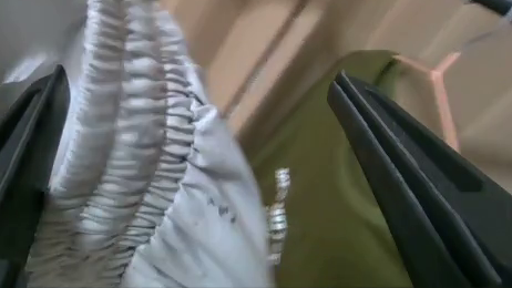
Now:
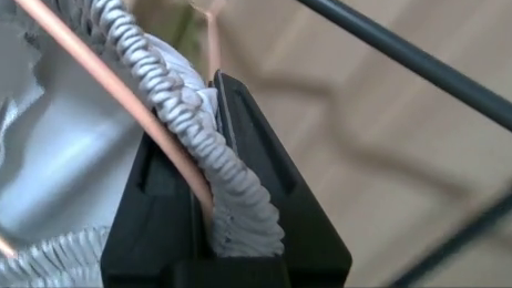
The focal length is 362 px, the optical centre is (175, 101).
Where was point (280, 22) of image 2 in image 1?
[496, 86]
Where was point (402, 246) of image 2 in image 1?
out of view
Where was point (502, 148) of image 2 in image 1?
out of view
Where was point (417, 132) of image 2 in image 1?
out of view
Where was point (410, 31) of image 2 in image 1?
out of view
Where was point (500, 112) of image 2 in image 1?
out of view
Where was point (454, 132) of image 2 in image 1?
out of view
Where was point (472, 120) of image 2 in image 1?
out of view
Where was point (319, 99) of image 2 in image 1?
out of view
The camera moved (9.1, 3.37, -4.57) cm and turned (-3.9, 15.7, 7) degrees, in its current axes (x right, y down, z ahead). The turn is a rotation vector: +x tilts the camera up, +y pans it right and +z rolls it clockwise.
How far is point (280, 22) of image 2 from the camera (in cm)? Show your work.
In image 1: (496, 86)
Lens distortion: too large to triangulate
Depth by eye ≈ 58.2 cm
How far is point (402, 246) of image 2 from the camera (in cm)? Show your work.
In image 1: out of view, so can't triangulate
Depth by eye ≈ 64.0 cm
